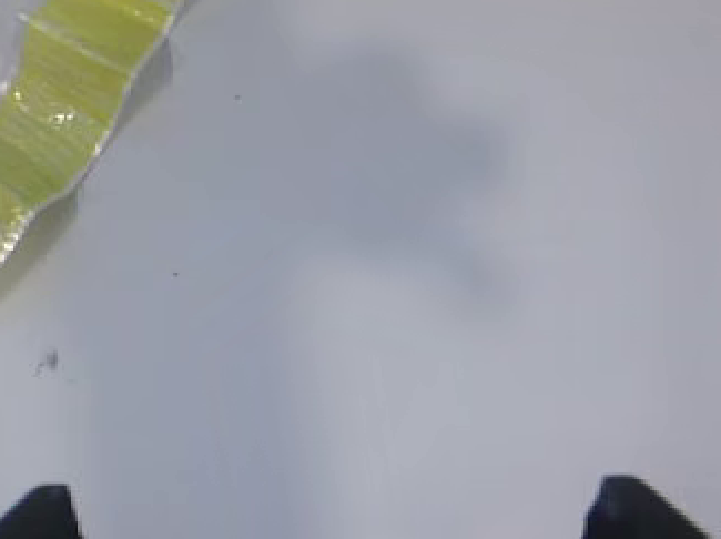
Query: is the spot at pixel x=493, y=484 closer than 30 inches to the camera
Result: yes
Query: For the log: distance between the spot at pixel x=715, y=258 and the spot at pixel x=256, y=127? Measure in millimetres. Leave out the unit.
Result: 149
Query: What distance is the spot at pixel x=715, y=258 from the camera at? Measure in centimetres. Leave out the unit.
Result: 34.0
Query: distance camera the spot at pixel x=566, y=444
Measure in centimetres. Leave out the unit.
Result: 34.1
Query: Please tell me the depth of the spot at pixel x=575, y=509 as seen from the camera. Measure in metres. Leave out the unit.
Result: 0.341
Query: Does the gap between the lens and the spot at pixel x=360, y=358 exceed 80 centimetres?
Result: no
